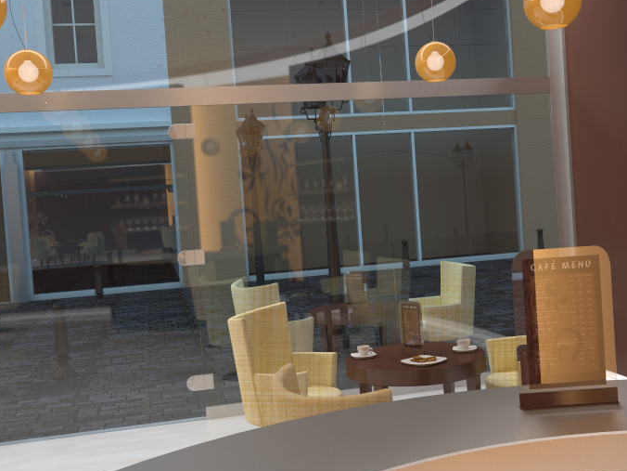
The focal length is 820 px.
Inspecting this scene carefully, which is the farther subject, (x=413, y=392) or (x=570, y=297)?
(x=413, y=392)

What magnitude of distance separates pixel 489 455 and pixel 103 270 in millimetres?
5050

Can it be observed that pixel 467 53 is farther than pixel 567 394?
Yes

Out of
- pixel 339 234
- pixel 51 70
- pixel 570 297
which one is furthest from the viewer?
pixel 339 234

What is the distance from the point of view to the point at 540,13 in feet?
13.5

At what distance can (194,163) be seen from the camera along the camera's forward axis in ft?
21.6

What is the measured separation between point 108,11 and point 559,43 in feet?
12.5

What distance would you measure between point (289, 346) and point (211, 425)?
1.34 m

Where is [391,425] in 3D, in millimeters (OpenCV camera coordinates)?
(199, 479, 2084)

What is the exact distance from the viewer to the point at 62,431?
6.45m

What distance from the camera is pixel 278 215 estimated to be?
265 inches

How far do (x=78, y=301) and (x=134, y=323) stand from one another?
452 millimetres

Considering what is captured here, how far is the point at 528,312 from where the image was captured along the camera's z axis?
213 cm

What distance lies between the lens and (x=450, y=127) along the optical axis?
22.9 feet

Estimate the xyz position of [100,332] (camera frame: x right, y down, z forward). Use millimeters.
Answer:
(-1644, 746, 6480)

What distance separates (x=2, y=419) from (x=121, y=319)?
3.71 ft

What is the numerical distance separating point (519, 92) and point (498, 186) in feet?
2.77

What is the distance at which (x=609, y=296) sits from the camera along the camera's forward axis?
2.12 meters

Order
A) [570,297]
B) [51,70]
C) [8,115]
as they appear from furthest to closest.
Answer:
[8,115] → [51,70] → [570,297]

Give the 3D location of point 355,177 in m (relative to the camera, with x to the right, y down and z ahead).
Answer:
(0.35, -0.48, 6.84)

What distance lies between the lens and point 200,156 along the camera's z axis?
6590 millimetres

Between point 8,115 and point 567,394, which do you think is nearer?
point 567,394

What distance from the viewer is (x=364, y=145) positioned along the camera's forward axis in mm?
6844
